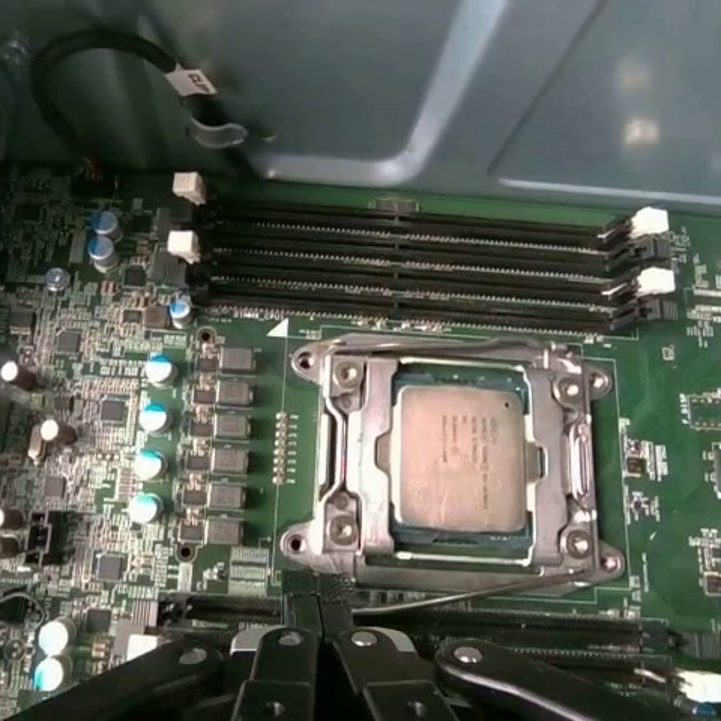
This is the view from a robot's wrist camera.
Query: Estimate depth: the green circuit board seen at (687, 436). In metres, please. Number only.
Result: 0.188
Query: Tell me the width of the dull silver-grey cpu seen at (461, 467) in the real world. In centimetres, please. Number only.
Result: 4.0
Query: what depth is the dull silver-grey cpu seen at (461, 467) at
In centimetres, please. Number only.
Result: 17.5
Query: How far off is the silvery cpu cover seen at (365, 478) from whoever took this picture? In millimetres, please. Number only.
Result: 174
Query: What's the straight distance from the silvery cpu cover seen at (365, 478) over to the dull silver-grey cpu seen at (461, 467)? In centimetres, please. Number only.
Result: 2.9
